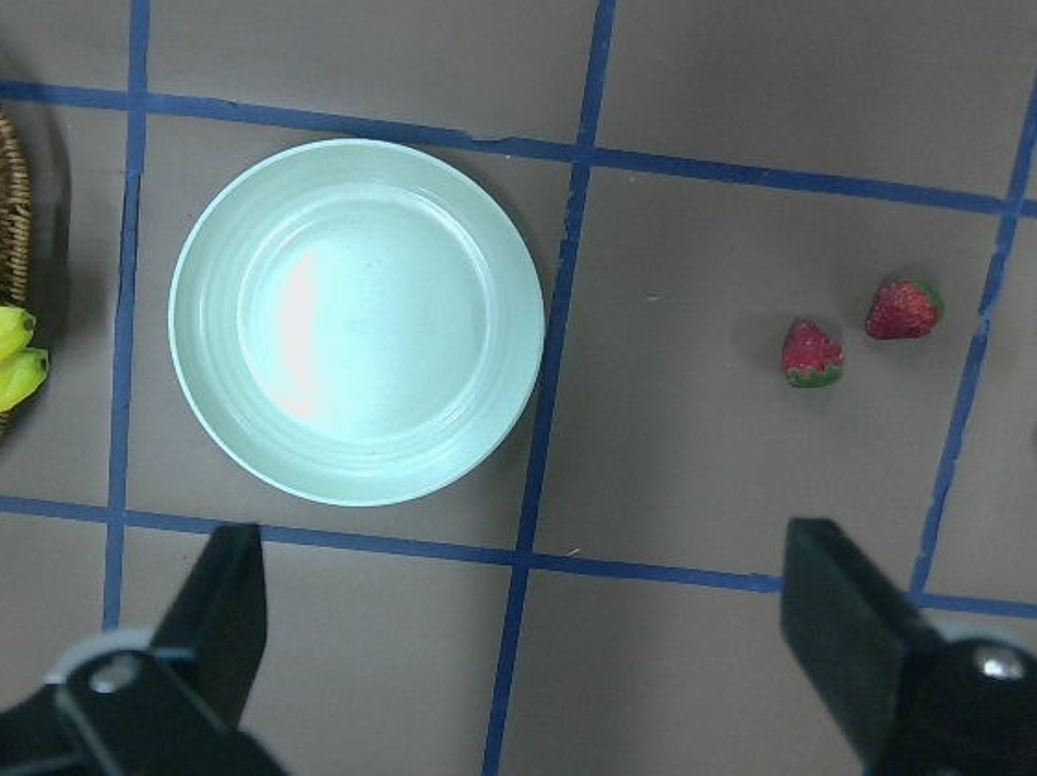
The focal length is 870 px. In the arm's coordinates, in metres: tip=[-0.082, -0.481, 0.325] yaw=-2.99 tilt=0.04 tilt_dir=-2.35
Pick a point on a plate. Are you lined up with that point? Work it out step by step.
Plate: pixel (357, 305)
Where the gripper would land: (474, 297)
Offset right in the picture: about -0.063 m
Offset up in the picture: about -0.003 m
Picture right, in the arm's axes = (cos(yaw), sin(yaw)) = (cos(-2.99), sin(-2.99)) = (-0.989, -0.151)
Picture up, in the arm's axes = (-sin(yaw), cos(yaw)) = (0.151, -0.989)
Move = offset right * picture right + offset up * picture up = -0.063 * (-0.989, -0.151) + (-0.003) * (0.151, -0.989) = (0.062, 0.012) m
New position = tip + move = (-0.082, -0.481) + (0.062, 0.012) = (-0.020, -0.469) m
Length of the move = sqrt(0.062^2 + 0.012^2) = 0.063 m
Lined up (within 0.02 m)? 0.063 >= 0.02, so no
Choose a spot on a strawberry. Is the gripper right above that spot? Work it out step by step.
Strawberry: pixel (812, 355)
Where the gripper would land: (474, 297)
Offset right in the picture: about 0.178 m
Offset up in the picture: about -0.033 m
Picture right, in the arm's axes = (cos(yaw), sin(yaw)) = (cos(-2.99), sin(-2.99)) = (-0.989, -0.151)
Picture up, in the arm's axes = (-sin(yaw), cos(yaw)) = (0.151, -0.989)
Move = offset right * picture right + offset up * picture up = 0.178 * (-0.989, -0.151) + (-0.033) * (0.151, -0.989) = (-0.181, 0.006) m
New position = tip + move = (-0.082, -0.481) + (-0.181, 0.006) = (-0.263, -0.475) m
Length of the move = sqrt((-0.181)^2 + 0.006^2) = 0.181 m
Lined up (within 0.02 m)? 0.181 >= 0.02, so no
